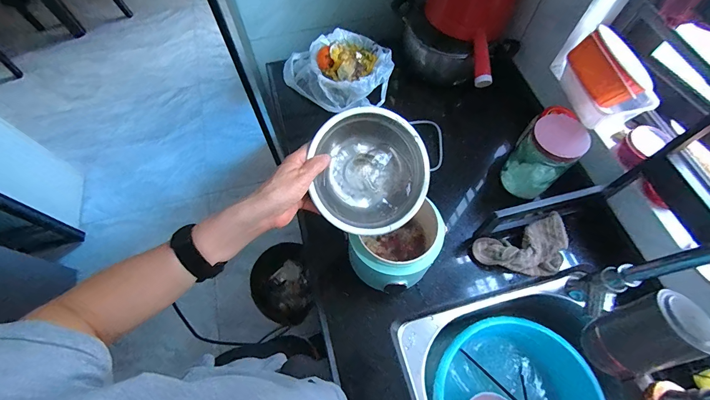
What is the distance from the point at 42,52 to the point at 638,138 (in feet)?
9.677

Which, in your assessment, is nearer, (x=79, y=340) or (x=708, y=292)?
(x=79, y=340)

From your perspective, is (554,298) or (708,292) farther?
(554,298)

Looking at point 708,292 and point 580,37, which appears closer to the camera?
point 708,292

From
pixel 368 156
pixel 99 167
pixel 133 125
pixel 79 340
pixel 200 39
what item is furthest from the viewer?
pixel 200 39

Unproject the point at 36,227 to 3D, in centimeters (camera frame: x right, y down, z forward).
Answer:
(-127.0, 10.9, 130.9)

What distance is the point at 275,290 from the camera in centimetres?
122.9

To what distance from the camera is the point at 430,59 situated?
2.687ft

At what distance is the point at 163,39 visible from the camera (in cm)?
206.9

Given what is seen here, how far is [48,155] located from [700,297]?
7.159 feet

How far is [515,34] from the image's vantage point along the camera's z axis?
0.760m

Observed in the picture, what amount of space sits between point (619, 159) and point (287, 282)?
1045 mm

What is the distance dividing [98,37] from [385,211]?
256.1cm

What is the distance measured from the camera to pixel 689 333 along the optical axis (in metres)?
0.307

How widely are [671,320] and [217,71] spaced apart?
2.150m

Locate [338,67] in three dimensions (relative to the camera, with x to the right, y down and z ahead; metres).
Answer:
(-0.039, -0.309, 0.770)

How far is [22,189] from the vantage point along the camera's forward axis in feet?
4.788

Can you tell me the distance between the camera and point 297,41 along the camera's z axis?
0.983 meters

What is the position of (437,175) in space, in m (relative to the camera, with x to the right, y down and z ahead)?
(0.187, -0.055, 0.740)

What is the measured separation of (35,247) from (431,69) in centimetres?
169.8

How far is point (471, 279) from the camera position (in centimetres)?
63.5

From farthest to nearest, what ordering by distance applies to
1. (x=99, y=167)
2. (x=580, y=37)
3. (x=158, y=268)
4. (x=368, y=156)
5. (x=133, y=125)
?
1. (x=133, y=125)
2. (x=99, y=167)
3. (x=580, y=37)
4. (x=368, y=156)
5. (x=158, y=268)

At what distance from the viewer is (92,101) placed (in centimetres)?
189.2
